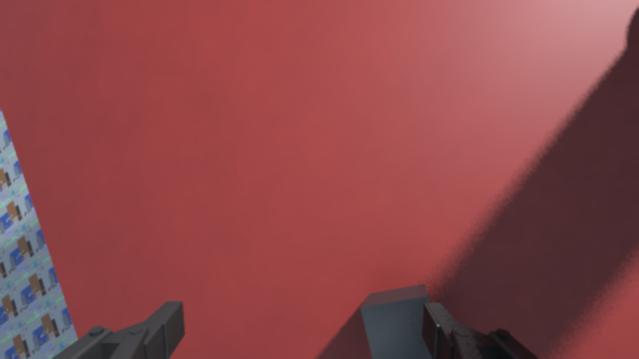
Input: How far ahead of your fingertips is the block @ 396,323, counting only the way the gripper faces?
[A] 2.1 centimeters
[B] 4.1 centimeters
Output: B
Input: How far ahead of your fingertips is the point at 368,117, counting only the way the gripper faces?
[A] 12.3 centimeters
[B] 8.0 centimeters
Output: A
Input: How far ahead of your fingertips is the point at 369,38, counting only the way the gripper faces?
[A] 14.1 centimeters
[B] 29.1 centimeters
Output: A
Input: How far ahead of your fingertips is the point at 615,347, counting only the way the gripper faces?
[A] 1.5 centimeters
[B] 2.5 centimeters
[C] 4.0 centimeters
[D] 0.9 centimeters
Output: C
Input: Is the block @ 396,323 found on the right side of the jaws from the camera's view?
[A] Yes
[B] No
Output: A
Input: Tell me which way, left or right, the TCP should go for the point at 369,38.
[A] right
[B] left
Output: A
